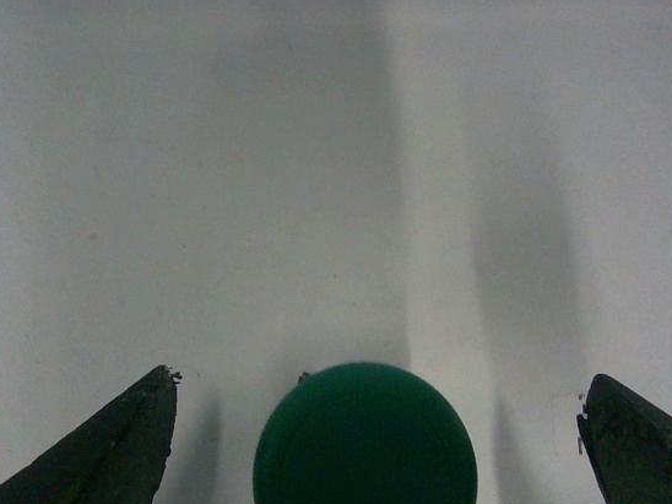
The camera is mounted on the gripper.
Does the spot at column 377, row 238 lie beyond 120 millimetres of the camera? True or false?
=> true
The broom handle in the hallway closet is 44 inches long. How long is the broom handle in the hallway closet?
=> The broom handle is 44 inches long.
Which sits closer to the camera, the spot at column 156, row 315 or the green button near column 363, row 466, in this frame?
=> green button near column 363, row 466
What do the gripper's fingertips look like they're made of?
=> They look like they're made of black plastic or rubber.
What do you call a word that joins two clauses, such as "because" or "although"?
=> It's called a conjunction.
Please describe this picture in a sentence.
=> A round, dark green object sits at the bottom of the view between two dark gripper fingers, over a pale surface with soft shadows and a few small specks.
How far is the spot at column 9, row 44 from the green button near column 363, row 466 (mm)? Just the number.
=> 219
